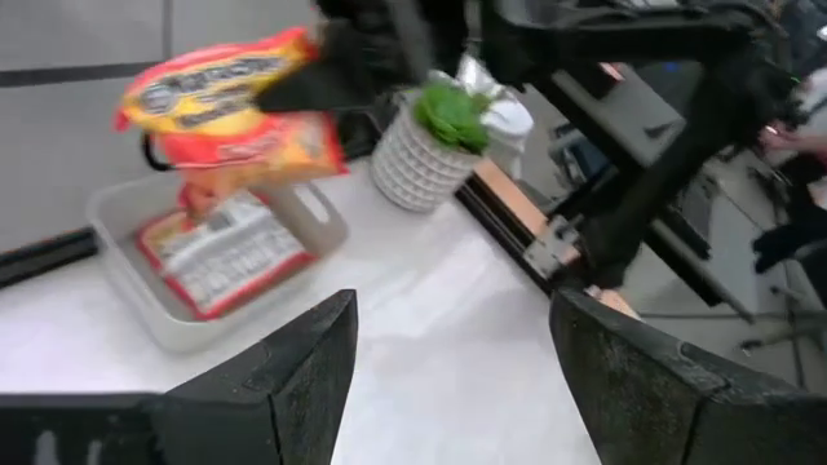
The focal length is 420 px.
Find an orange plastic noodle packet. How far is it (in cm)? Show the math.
Location: (237, 147)
Endpoints: (204, 49), (247, 185)
Size in the image = √((247 − 204)² + (185 − 49)²) = 143 px
Physical size ≈ 8.9 cm
Depth = focal length × physical size / size in the image = 420 × 8.9 / 143 = 26.1 cm
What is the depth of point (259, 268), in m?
0.408
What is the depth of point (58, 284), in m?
0.348
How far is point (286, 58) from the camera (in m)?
0.281
